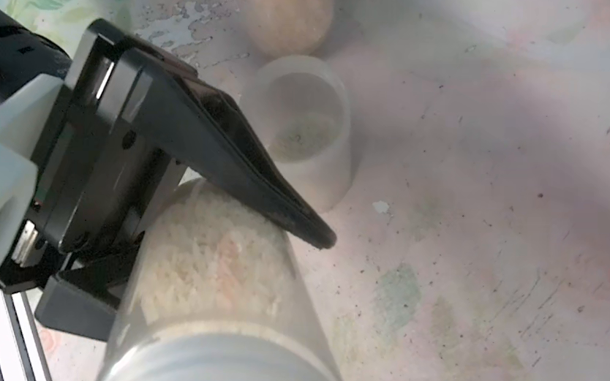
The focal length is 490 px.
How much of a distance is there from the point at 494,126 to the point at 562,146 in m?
0.045

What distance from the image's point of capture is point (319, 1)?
1.244 ft

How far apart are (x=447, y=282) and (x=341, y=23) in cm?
21.7

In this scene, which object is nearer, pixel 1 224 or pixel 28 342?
pixel 1 224

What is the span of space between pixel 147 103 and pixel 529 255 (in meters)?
0.314

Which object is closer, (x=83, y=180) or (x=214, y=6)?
(x=83, y=180)

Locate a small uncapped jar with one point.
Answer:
[303, 130]

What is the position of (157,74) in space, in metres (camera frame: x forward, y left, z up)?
(0.151, 0.047, 0.034)

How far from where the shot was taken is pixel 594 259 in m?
0.379

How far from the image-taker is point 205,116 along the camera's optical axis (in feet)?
0.516

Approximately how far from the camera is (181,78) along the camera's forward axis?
162 mm

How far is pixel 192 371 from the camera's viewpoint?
0.076 m

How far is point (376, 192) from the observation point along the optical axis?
40.3cm

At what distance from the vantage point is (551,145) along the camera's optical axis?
0.400 meters

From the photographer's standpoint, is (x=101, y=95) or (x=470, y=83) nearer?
(x=101, y=95)

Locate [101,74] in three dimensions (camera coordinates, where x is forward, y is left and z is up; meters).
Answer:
(0.157, 0.069, 0.037)

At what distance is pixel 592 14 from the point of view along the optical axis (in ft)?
1.387

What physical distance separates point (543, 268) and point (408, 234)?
0.088 m
